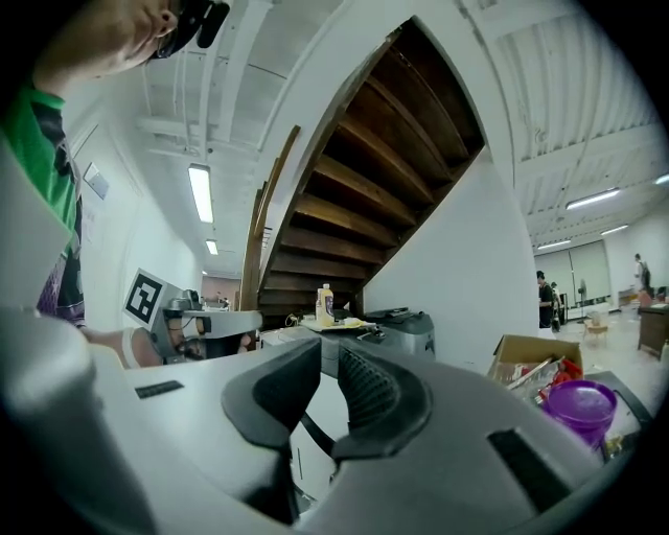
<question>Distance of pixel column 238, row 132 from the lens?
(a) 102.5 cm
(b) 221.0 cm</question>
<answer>a</answer>
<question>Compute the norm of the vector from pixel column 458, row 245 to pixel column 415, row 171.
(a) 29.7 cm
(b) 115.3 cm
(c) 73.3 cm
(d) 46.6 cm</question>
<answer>c</answer>
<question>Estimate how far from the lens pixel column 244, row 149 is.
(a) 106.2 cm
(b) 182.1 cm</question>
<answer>a</answer>
